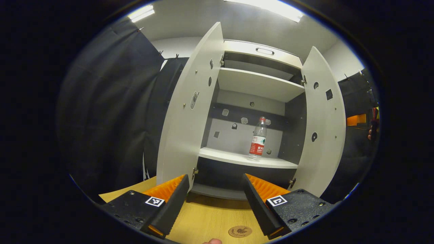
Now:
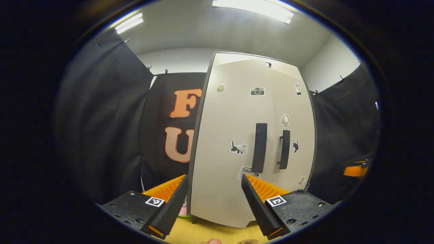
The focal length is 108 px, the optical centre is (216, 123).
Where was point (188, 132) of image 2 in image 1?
hidden
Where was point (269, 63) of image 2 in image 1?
[272, 52]
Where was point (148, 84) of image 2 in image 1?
[158, 66]
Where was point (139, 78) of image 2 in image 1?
[151, 60]
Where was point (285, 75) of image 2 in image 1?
[287, 62]
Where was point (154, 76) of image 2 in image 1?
[165, 59]
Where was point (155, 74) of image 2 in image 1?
[166, 58]
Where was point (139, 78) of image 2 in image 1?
[151, 61]
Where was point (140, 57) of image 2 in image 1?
[153, 42]
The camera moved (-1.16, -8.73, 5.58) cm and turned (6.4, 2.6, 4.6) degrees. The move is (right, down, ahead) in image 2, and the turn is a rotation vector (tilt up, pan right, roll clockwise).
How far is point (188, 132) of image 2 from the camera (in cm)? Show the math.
Match in image 1: hidden, so can't triangulate
Depth ~ 86.8 cm
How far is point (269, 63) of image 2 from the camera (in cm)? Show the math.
Match in image 1: (272, 52)
Lens distortion: too large to triangulate
Depth ~ 47.2 cm
